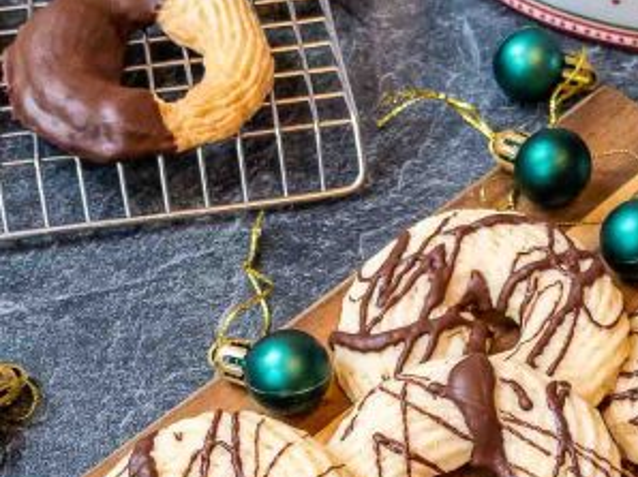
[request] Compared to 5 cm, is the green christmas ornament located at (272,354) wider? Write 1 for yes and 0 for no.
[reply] 0
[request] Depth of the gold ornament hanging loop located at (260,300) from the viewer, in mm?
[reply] Approximately 549 mm.
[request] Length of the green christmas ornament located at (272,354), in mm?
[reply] Approximately 46 mm.
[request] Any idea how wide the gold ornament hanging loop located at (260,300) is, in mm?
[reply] Approximately 10 mm.
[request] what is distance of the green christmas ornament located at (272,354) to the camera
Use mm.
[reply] Approximately 511 mm.
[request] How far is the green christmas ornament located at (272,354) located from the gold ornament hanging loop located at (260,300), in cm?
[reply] Approximately 4.1 cm.
